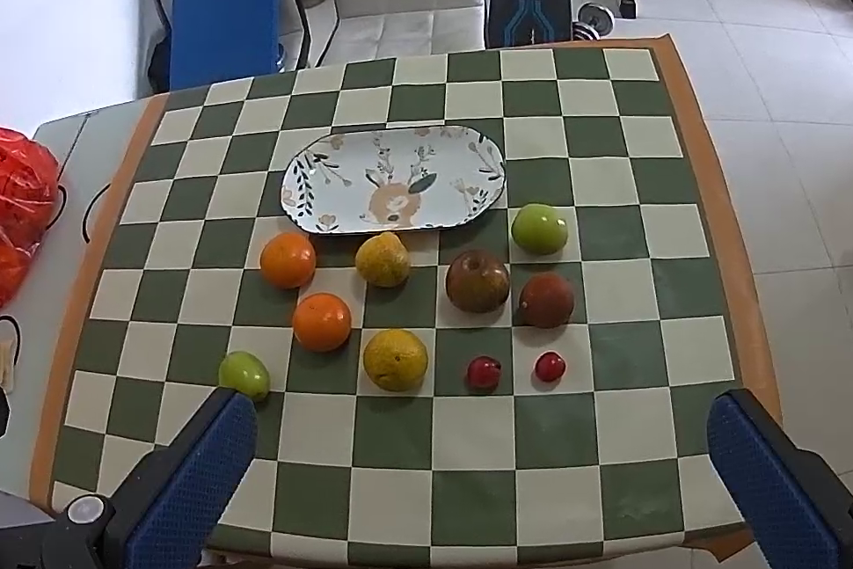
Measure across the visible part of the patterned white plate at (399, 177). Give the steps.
Real span ≈ 27.1 cm
Edge pixels: (282, 187), (504, 171)
Span in the image = sqrt((504 - 282)^2 + (187 - 171)^2) = 223 px
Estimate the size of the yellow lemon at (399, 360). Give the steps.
Real span ≈ 6.1 cm
Edge pixels: (362, 360), (427, 360)
Span in the image = 427 - 362 = 65 px
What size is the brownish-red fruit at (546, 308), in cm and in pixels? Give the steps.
Real span ≈ 5.4 cm
Edge pixels: (546, 273), (546, 328)
Span in the image = 328 - 273 = 55 px
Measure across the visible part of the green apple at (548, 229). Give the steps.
Real span ≈ 5.9 cm
Edge pixels: (512, 229), (568, 229)
Span in the image = 568 - 512 = 56 px
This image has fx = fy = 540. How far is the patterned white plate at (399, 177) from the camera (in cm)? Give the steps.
Depth = focal length * real span / span in the image = 540 * 27.1 / 223 = 65.6 cm
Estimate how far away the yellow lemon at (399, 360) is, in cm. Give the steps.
Depth = focal length * real span / span in the image = 540 * 6.1 / 65 = 50.7 cm
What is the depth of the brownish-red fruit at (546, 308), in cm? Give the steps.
Depth = focal length * real span / span in the image = 540 * 5.4 / 55 = 53.0 cm
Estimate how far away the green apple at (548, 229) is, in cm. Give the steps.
Depth = focal length * real span / span in the image = 540 * 5.9 / 56 = 56.9 cm
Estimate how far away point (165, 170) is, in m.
0.694
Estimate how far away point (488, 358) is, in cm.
51.2
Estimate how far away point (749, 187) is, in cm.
150.1
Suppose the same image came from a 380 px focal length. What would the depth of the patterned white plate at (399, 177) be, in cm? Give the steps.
Depth = focal length * real span / span in the image = 380 * 27.1 / 223 = 46.2 cm
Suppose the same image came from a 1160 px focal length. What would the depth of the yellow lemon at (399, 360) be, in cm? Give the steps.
Depth = focal length * real span / span in the image = 1160 * 6.1 / 65 = 108.9 cm
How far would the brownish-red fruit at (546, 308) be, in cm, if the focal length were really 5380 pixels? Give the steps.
Depth = focal length * real span / span in the image = 5380 * 5.4 / 55 = 528.2 cm
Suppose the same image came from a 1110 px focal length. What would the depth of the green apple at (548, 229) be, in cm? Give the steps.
Depth = focal length * real span / span in the image = 1110 * 5.9 / 56 = 116.9 cm
